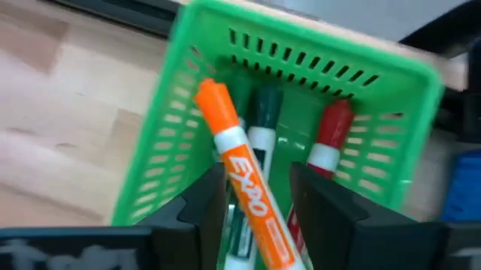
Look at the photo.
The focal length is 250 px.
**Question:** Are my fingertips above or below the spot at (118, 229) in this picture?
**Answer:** Above.

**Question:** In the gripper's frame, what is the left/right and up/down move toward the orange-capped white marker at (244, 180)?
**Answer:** 8 mm to the left, 9 mm down.

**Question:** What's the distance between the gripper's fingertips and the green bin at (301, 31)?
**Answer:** 64 mm.

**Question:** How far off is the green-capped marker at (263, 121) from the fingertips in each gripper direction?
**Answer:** 3 mm to the right, 13 mm up, 39 mm forward.

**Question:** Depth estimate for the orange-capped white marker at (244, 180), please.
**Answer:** 121 mm.

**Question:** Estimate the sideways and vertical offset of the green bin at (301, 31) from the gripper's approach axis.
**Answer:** 15 mm to the right, 60 mm up.

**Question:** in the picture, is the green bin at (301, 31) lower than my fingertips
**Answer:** No.

